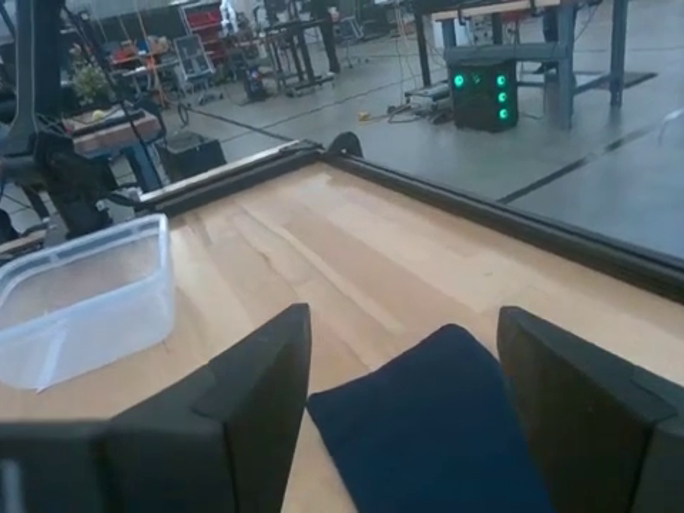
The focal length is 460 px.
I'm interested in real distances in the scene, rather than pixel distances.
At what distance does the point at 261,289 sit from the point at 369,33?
14.755 ft

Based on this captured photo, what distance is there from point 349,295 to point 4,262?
0.504 m

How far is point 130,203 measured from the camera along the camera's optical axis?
702 mm

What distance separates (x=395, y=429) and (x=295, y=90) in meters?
4.252

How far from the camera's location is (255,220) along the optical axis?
612 mm

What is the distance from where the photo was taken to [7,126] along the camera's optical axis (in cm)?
60.6

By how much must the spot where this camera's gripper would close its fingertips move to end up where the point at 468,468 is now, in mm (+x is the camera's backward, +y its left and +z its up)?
(-106, -43, -82)

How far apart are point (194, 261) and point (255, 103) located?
12.735ft

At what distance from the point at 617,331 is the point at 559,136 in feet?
8.494

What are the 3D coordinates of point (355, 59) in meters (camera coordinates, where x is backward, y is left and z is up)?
(-4.473, -0.137, 1.921)

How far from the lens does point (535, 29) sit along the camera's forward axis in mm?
2959

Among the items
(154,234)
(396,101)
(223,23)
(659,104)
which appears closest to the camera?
(154,234)

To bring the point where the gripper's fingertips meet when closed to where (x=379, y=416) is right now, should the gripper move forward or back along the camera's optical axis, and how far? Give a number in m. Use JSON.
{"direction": "forward", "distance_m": 0.144}

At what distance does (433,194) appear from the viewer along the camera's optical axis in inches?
20.47

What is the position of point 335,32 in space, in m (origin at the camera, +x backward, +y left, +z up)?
(-4.370, 0.056, 2.132)

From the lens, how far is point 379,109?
11.279 ft

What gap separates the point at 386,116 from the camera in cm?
343.3

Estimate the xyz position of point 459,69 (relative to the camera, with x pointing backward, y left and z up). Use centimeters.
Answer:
(-291.4, -75.7, 120.4)

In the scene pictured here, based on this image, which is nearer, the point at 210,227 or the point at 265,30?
the point at 210,227

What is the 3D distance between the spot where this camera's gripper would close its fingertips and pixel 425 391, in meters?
0.165

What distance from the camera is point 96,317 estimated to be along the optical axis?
1.191 feet

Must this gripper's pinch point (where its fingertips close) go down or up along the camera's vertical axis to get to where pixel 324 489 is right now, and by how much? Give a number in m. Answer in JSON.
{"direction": "down", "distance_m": 0.105}

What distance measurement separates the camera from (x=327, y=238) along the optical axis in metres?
0.506

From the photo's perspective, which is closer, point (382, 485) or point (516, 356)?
point (516, 356)

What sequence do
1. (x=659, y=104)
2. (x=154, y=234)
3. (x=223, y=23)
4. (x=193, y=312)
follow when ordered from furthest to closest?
(x=223, y=23) > (x=659, y=104) > (x=154, y=234) > (x=193, y=312)

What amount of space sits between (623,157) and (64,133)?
90.18 inches
